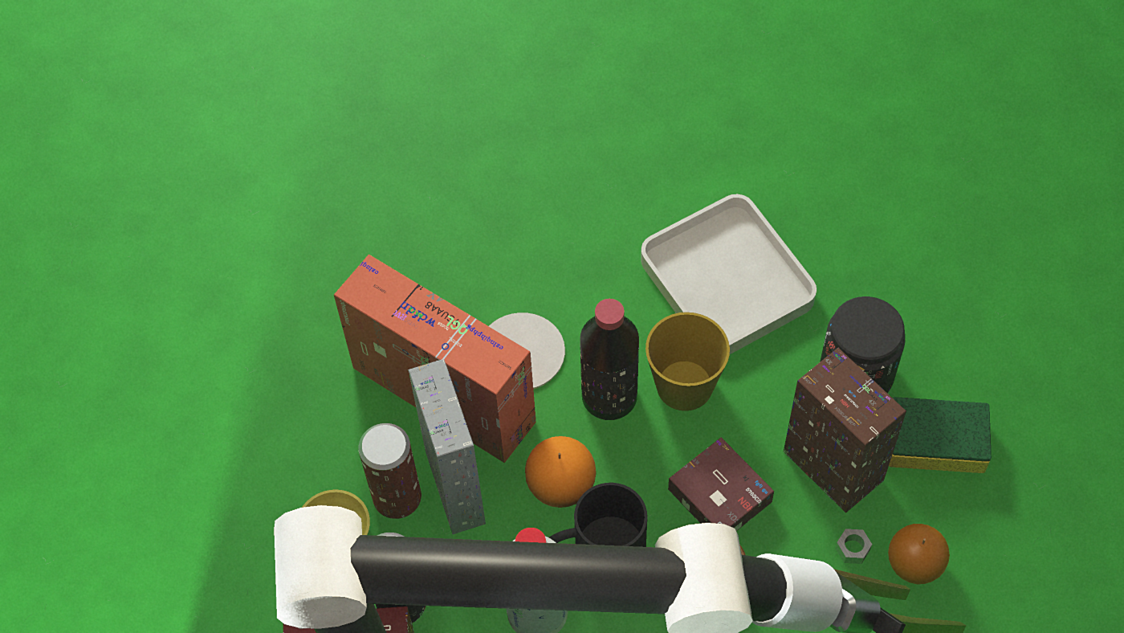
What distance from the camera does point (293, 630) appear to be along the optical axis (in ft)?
5.85

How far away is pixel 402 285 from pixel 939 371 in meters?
0.61

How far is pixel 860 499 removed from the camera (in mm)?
1911

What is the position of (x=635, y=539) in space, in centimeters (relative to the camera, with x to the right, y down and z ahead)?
(7.5, 22.7, 180.8)

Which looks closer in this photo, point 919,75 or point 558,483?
point 558,483

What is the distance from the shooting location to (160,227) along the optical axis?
2.11 metres

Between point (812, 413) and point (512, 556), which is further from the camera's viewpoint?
point (812, 413)

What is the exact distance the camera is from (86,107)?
2.20 meters

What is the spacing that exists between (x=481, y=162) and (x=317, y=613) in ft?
3.02

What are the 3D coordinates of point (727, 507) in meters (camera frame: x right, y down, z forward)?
(0.176, 0.203, 1.883)

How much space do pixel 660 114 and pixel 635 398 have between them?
401mm

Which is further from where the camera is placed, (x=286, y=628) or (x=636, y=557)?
(x=286, y=628)

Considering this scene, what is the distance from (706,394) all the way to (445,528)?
1.048ft

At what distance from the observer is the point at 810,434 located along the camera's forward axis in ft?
6.10

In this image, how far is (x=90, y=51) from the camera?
2.25 m

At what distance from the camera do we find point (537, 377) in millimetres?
1996

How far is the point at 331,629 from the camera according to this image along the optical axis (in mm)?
1391
